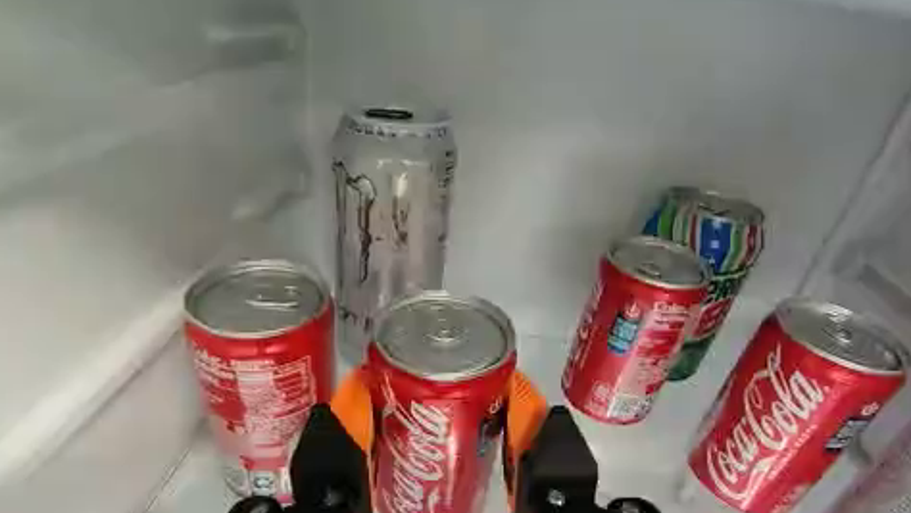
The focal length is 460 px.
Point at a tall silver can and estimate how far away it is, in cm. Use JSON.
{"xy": [394, 152], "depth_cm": 21.6}
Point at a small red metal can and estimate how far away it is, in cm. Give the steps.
Position in the image: (443, 354)
Opposite edges: (375, 415), (506, 415)
Size in the image = 506 - 375 = 131 px
Physical size ≈ 3.8 cm
Depth = focal length · physical size / size in the image = 460 · 3.8 / 131 = 13.3 cm
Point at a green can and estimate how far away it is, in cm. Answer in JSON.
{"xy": [715, 223], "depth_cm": 25.7}
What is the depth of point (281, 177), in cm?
28.7
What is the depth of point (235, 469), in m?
0.199
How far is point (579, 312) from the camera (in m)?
0.353
